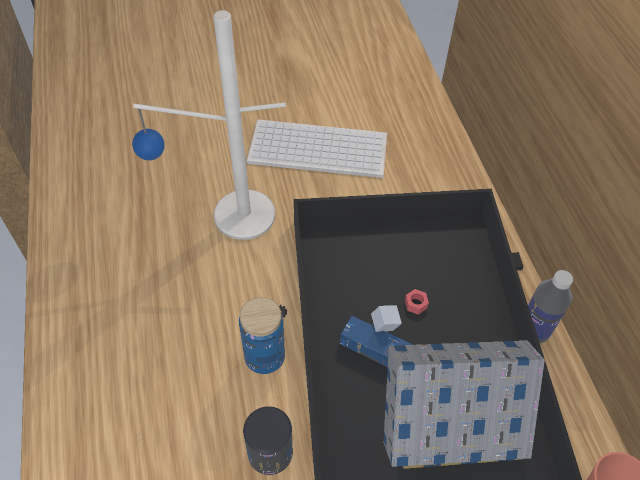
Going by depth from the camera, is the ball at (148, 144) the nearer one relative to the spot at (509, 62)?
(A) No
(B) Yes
(B)
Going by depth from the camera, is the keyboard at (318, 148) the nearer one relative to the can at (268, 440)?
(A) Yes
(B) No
(B)
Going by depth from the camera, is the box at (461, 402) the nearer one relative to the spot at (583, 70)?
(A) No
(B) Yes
(B)
